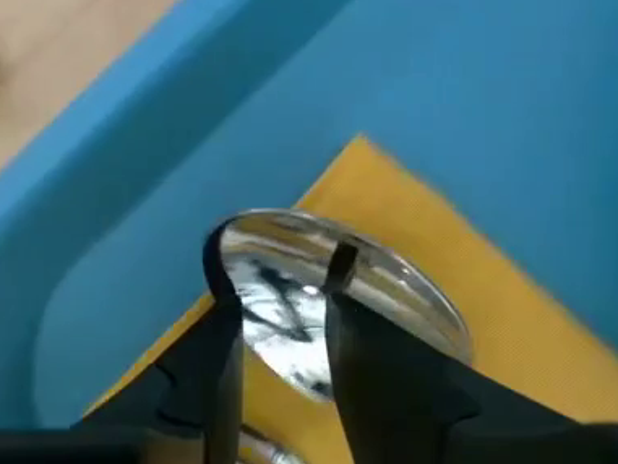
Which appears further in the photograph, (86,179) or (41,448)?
(86,179)

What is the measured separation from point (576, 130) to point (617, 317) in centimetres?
4.6

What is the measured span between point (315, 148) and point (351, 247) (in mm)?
31

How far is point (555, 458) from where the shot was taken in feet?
0.15

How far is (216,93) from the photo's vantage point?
0.12 meters

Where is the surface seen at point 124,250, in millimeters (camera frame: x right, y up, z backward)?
(-46, -5, -124)

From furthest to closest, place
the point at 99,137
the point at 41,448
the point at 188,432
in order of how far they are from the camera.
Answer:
the point at 99,137, the point at 188,432, the point at 41,448

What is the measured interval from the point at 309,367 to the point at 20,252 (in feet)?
0.22

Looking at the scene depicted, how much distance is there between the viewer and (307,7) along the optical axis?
11.9cm

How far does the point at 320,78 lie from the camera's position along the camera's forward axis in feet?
0.42

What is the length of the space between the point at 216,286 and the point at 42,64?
0.07 meters

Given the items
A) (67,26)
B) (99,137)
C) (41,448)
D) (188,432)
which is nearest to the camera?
(41,448)

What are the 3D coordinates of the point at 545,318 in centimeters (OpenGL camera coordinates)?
(5.4, -2.0, -13.0)

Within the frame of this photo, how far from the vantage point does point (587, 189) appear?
0.14 m

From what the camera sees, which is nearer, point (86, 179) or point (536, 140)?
point (86, 179)

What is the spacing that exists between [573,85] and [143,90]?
102mm

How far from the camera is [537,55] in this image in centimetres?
13.5

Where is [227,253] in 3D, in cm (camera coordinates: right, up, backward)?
(-1.8, -0.5, -11.1)

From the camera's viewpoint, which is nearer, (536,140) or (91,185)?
(91,185)

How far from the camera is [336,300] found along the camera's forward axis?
10.5 centimetres

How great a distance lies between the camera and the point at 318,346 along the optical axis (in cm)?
11.4

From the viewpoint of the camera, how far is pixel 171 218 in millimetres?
126
